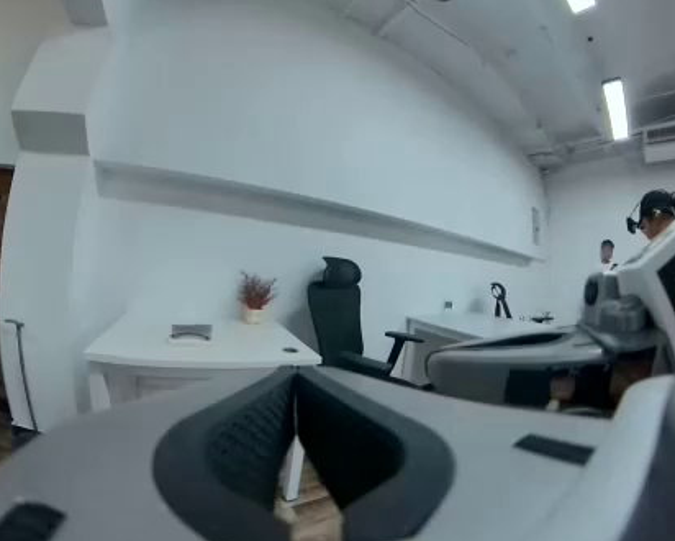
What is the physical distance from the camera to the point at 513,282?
10.697 feet

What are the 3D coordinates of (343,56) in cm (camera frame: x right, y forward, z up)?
(9.1, 141.2, 152.4)

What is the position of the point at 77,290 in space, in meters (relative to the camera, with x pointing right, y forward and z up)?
(-1.161, 0.764, -0.127)

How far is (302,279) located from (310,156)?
73.8 centimetres

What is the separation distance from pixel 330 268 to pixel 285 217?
1.328ft

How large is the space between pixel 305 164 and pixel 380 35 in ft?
5.014

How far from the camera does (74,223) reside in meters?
0.694

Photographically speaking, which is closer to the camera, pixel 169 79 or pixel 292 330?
pixel 169 79

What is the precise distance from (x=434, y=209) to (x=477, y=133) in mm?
1358

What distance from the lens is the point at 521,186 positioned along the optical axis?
310.4 centimetres

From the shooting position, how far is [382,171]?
1.615 metres

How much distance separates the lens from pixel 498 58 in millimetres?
1693

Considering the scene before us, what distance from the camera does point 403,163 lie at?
5.675ft

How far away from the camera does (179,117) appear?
0.916m

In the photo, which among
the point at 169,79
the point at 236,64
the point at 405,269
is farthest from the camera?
the point at 405,269

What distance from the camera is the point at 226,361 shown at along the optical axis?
0.731 meters

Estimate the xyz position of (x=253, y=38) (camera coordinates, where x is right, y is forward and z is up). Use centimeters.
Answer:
(-46.4, 106.1, 139.9)

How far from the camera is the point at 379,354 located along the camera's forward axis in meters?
1.881

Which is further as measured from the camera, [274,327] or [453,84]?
[453,84]

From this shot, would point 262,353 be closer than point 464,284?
Yes

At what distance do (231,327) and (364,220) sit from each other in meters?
1.136

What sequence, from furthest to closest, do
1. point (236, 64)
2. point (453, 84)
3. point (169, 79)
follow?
point (453, 84)
point (236, 64)
point (169, 79)

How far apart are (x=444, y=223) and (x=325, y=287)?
1.256 m
